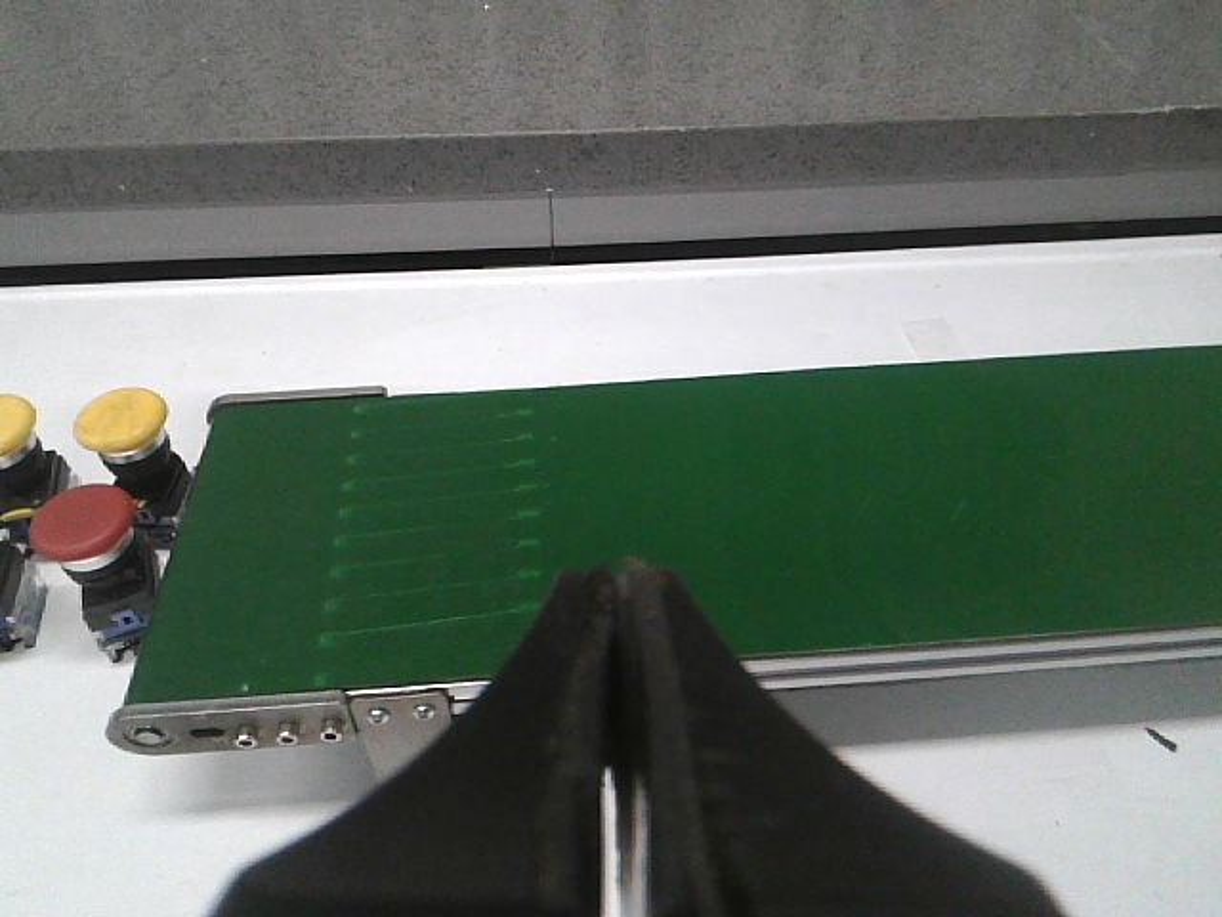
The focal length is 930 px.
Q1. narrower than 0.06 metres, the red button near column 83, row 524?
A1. yes

